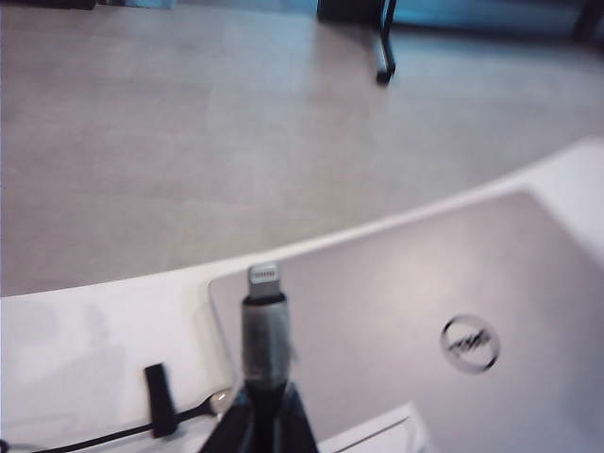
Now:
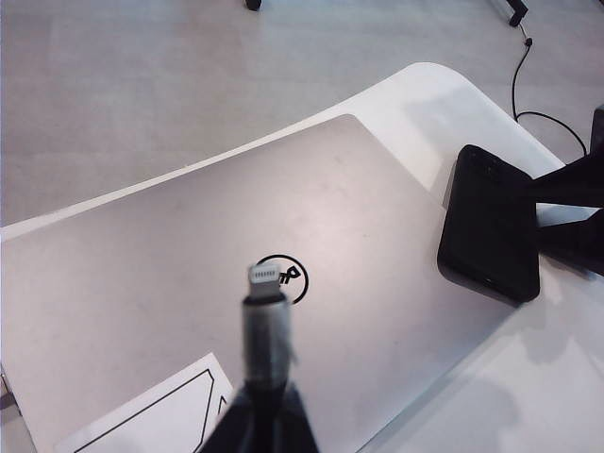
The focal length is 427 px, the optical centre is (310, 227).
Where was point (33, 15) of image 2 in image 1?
[195, 84]
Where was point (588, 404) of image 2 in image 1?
out of view
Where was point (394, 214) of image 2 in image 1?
[581, 293]
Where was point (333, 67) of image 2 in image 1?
[456, 139]
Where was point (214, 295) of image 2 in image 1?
[410, 348]
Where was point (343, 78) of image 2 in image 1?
[466, 150]
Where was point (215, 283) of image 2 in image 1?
[410, 337]
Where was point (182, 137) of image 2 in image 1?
[309, 195]
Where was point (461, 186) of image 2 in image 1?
out of view
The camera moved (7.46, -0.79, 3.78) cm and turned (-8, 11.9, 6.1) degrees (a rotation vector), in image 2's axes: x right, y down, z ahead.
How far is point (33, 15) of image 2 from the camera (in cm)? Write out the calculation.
Match in image 1: (195, 84)
Lens distortion: small
Without the rotation = (195, 84) rotated by (8, -11.9, -6.1) degrees = (61, 18)
Disparity in x = 61 − 33 = 28 px
Pixels from centre = 61 − 310 = -249 px
Depth = (focal length × move right − pixels from centre × move ahead) / disparity = (427 × 7.46 − (-249) × 3.78) / 28 = (3185.42 − (-941.22)) / 28 = 4126.64 / 28 = 147.4 cm
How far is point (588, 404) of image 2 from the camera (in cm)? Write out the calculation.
Match in image 1: out of view, so can't triangulate
Depth ≈ 31.1 cm
